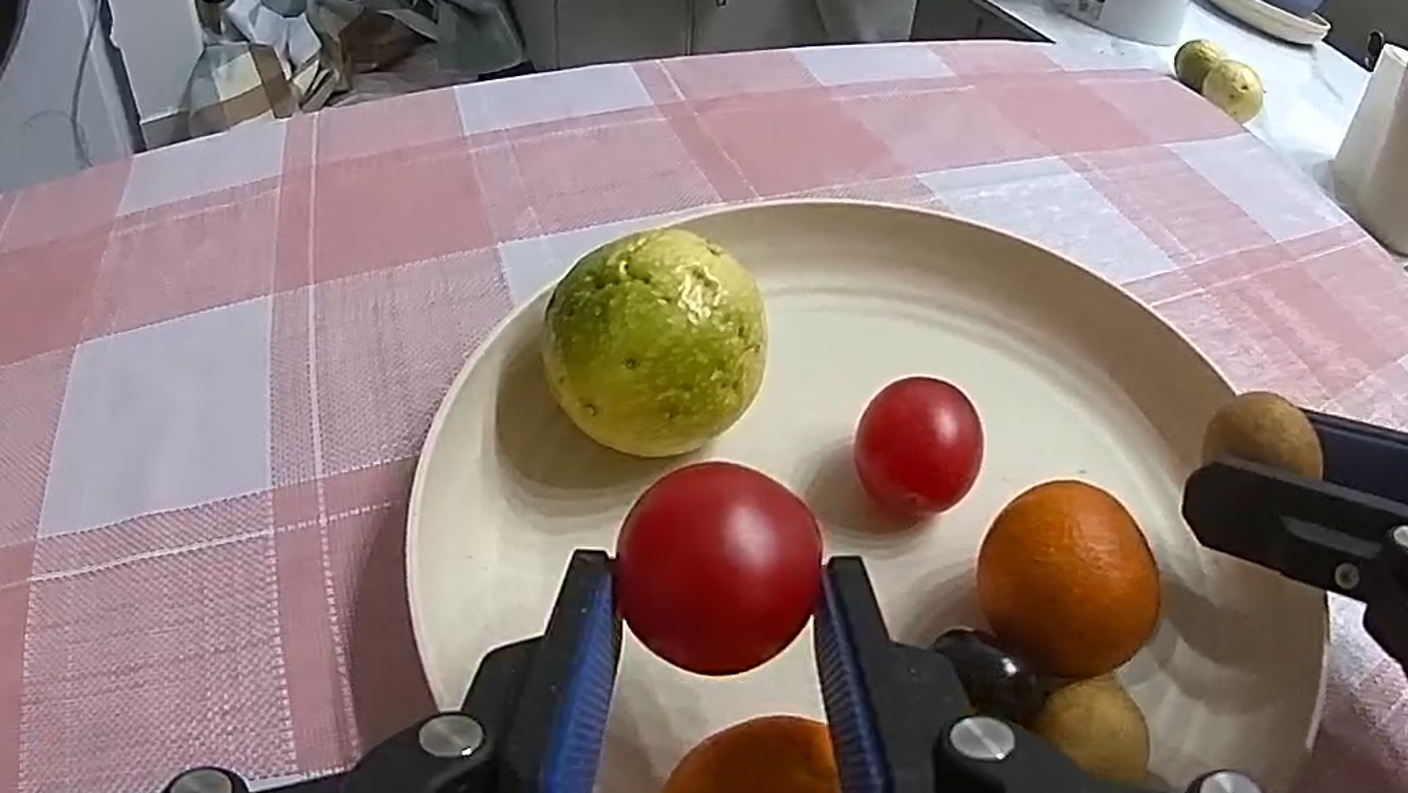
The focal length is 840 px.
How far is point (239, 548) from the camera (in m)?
0.170
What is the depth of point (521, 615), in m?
0.159
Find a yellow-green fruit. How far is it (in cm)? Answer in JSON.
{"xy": [1233, 87], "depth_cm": 54.8}
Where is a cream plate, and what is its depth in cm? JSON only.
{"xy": [1082, 382], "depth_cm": 21.5}
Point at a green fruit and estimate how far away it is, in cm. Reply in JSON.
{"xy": [653, 327], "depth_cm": 16.3}
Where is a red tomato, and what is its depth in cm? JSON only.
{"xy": [720, 554], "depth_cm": 11.1}
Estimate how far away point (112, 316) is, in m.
0.221
